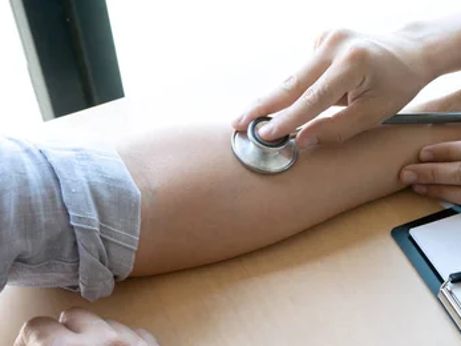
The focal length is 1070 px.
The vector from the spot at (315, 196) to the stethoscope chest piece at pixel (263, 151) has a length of 0.051 m.
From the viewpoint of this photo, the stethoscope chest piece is 0.795 m away.
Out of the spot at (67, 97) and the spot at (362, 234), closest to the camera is the spot at (362, 234).
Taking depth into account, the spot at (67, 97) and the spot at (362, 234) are 0.507 m apart.
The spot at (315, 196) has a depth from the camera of 0.798 m.
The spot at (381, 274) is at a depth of 0.782 m.
